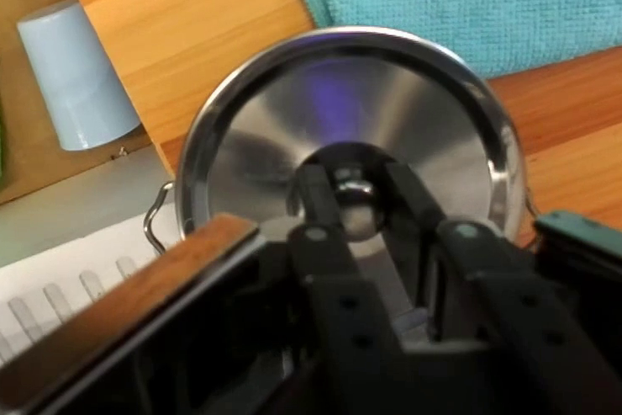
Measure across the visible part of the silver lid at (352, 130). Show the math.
True size ≈ 9.1 cm
Endpoints: (191, 130), (517, 132)
Size in the image = sqrt((517 - 191)^2 + (132 - 130)^2) = 326 px
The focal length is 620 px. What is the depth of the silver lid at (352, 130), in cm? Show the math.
Distance from the camera = focal length * true size / size in the image = 620 * 9.1 / 326 = 17.3 cm
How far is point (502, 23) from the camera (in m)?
0.218
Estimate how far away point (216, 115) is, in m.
0.174
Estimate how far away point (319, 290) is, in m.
0.098
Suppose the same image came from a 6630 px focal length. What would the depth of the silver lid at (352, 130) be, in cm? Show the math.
Distance from the camera = focal length * true size / size in the image = 6630 * 9.1 / 326 = 185.1 cm
